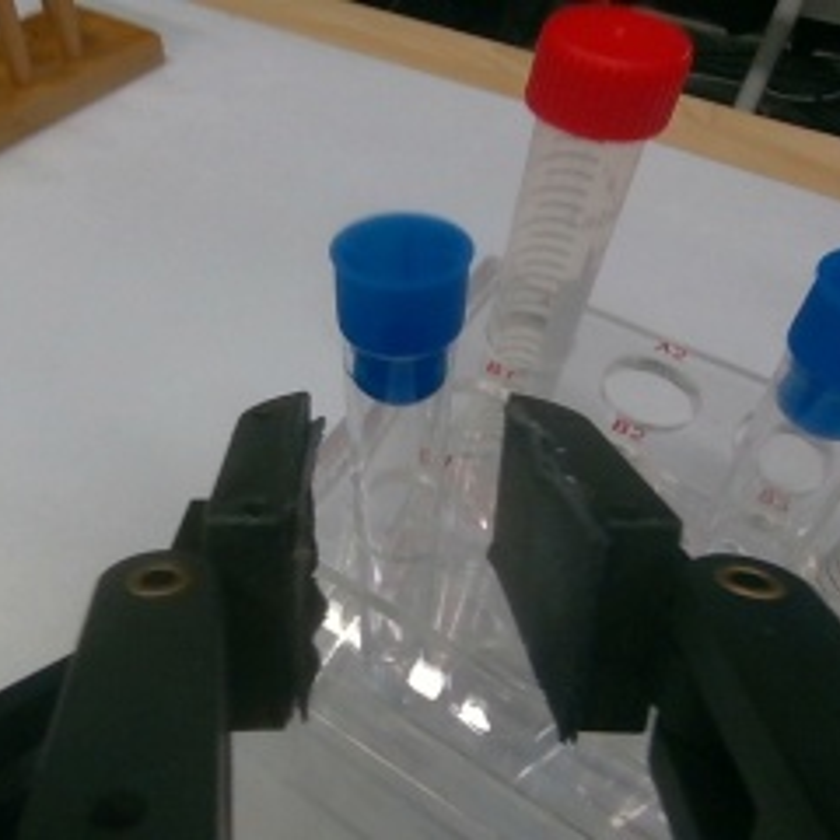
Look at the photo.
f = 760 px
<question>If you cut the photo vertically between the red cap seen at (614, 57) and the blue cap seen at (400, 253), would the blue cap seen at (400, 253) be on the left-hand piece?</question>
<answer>Yes</answer>
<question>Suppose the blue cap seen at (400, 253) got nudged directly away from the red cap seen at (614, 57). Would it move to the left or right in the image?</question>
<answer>Left</answer>
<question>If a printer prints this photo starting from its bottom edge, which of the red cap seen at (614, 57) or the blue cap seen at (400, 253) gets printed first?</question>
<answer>The blue cap</answer>
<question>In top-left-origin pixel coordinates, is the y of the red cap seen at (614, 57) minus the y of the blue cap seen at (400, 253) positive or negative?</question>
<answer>Negative</answer>
